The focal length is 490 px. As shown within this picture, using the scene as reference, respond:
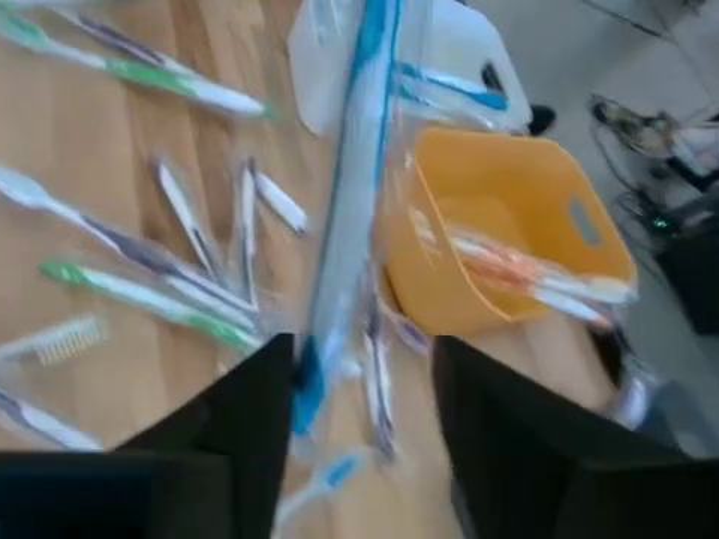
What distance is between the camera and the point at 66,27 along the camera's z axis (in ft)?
1.024

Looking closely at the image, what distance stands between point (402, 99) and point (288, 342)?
0.336 metres

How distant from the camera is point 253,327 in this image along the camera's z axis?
0.276m

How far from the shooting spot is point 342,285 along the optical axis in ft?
0.359

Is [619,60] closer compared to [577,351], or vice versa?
[577,351]

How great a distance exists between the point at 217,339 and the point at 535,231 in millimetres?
326

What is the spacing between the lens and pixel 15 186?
0.807 feet

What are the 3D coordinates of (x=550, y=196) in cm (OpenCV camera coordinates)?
(17.3, -6.6, 45.9)

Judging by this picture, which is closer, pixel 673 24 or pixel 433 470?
pixel 433 470

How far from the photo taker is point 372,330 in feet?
1.085

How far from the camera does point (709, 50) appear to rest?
14.674 ft

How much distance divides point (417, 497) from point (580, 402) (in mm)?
201

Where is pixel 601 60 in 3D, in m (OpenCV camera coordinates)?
(1.676, -1.455, 3.525)

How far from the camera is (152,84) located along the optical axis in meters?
0.327

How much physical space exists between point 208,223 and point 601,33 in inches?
170.02

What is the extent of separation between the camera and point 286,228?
0.339 m

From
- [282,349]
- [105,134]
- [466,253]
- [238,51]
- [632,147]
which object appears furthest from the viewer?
[632,147]
